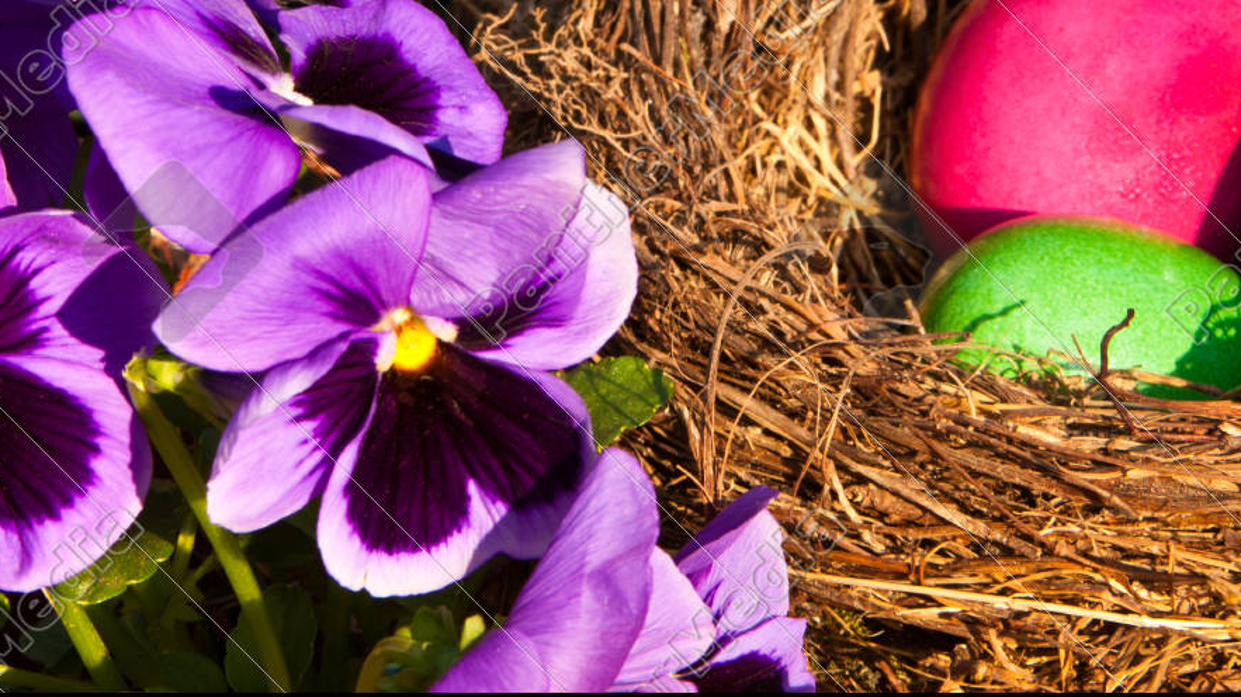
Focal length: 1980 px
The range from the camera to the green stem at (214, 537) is 19.6 cm.
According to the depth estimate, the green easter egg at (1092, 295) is 25.9 cm from the camera.
